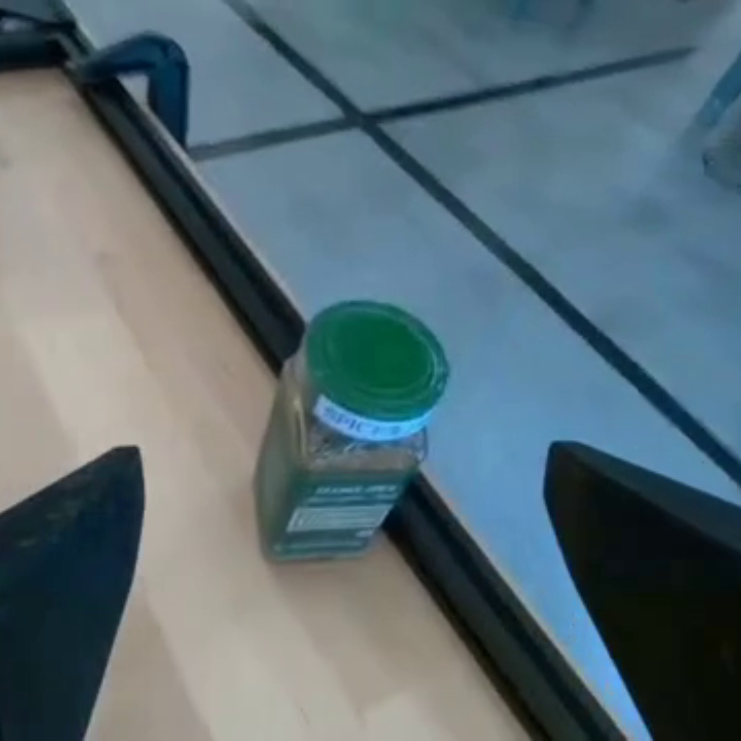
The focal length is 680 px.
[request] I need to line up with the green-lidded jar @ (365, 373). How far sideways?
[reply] 1.5cm right
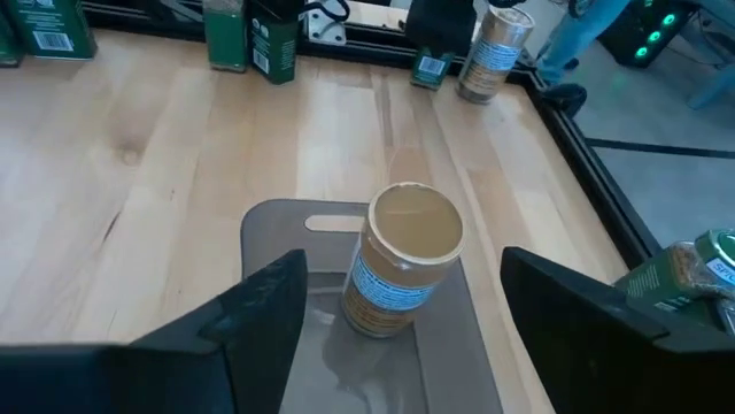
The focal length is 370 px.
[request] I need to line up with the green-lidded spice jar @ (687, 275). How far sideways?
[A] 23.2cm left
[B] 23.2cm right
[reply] B
